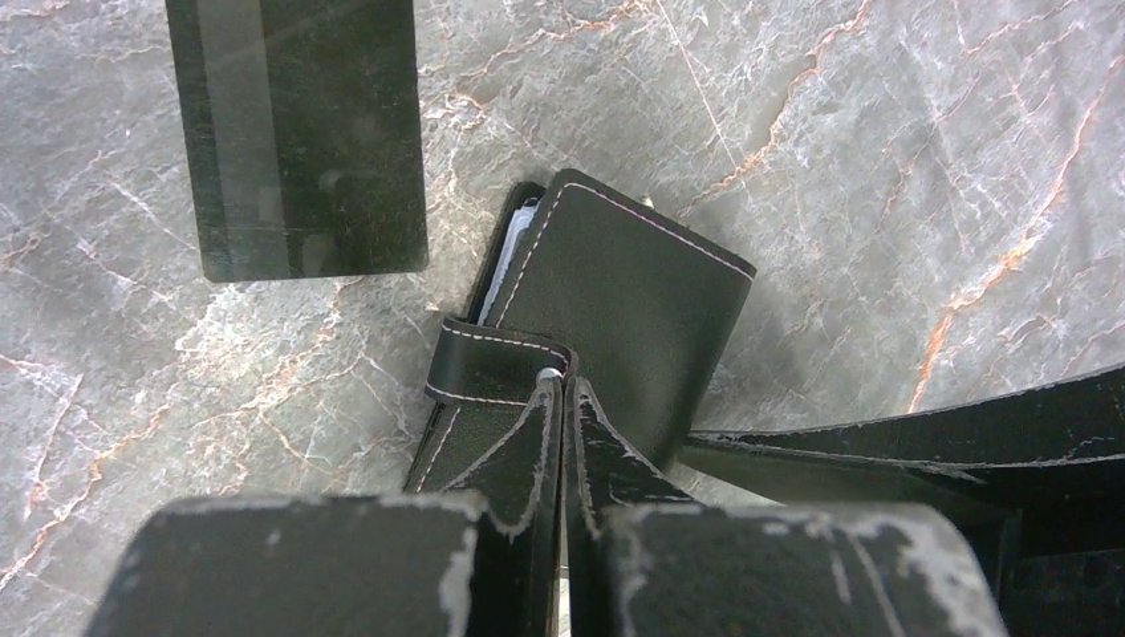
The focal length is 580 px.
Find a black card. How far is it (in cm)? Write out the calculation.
Location: (295, 67)
Opposite edges: (186, 142), (420, 127)
Span in the image = √((420 − 186)² + (142 − 127)²) = 234 px
Physical span ≈ 5.4 cm
Depth = focal length × physical span / span in the image = 580 × 5.4 / 234 = 13.4 cm
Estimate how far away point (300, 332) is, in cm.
14.8
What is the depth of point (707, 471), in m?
0.185
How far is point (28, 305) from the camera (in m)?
0.127
